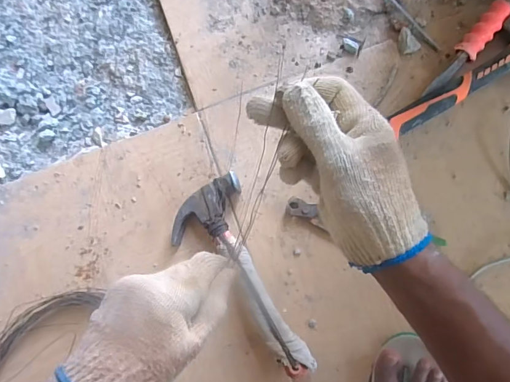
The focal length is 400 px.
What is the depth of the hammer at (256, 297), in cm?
55.2
